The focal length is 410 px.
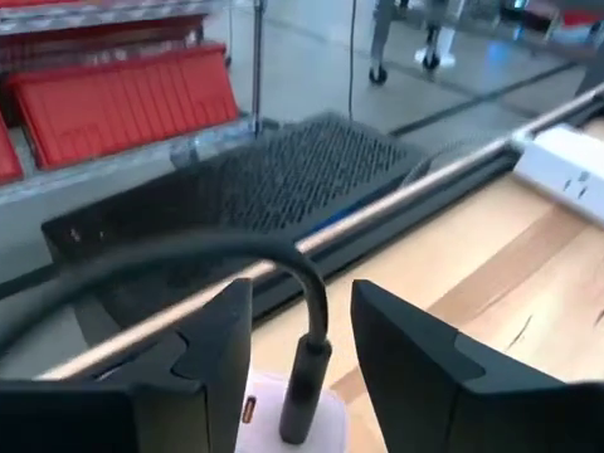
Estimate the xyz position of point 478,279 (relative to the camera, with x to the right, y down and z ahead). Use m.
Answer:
(0.121, 0.037, 0.291)

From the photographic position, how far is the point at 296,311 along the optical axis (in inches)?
9.92

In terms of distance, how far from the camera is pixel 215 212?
0.560 metres

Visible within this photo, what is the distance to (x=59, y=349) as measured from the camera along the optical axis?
0.981 metres

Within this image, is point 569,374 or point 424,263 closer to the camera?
point 569,374

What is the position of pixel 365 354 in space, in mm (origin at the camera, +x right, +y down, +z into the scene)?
(14, 29, 95)

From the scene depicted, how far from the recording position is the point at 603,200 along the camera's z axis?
0.347 m

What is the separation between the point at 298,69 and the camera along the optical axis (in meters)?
2.618

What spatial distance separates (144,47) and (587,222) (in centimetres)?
103.4

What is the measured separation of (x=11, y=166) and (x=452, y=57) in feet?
9.661

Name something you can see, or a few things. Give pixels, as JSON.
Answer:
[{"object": "USB cable", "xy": [306, 388]}]

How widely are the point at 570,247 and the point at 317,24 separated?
3.644 m

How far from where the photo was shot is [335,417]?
198 millimetres

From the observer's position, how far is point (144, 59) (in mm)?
1013

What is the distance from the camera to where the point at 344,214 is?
58.5cm

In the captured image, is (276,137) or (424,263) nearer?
(424,263)

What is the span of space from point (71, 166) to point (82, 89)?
0.186m

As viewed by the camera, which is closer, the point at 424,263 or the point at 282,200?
the point at 424,263
